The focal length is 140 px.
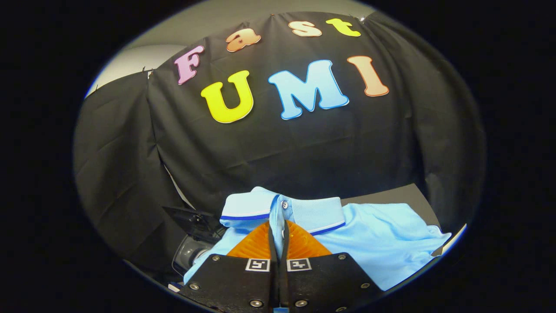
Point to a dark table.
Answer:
(391, 193)

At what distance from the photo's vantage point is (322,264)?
2.36 inches

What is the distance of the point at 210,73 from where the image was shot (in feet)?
2.011

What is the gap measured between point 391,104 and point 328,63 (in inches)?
16.20

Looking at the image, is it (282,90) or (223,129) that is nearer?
(282,90)

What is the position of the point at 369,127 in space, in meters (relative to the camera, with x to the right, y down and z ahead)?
(0.451, -0.205, 0.614)

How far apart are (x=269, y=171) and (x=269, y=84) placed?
0.561m

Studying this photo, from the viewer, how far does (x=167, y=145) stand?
2.364ft

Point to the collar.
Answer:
(316,213)

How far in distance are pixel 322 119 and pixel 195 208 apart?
111.8 centimetres

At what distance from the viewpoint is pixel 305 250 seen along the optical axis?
0.279 feet

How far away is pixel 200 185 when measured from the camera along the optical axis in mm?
857

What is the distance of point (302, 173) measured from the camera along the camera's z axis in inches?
31.82

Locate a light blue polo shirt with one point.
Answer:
(373, 243)

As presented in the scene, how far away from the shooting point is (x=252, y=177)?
2.811 ft

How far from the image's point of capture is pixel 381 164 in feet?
2.244

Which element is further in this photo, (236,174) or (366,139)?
(236,174)

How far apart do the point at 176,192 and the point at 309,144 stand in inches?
37.72

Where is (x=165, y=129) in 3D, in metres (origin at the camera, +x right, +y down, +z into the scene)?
(-0.785, -0.253, 0.687)
